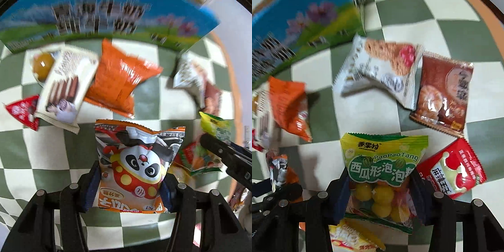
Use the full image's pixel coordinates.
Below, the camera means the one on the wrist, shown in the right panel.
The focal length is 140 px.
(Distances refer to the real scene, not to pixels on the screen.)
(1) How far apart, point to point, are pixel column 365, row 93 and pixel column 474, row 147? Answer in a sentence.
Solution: Taking depth into account, pixel column 365, row 93 and pixel column 474, row 147 are 14.4 cm apart.
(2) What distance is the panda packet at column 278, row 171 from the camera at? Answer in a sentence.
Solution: The camera is separated from the panda packet at column 278, row 171 by 12.9 cm.
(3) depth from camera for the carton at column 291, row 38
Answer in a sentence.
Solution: The carton at column 291, row 38 appears at a camera distance of 14.2 cm.
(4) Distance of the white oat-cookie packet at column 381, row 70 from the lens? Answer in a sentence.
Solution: Along the camera's viewing axis, the white oat-cookie packet at column 381, row 70 is 14.8 cm out.
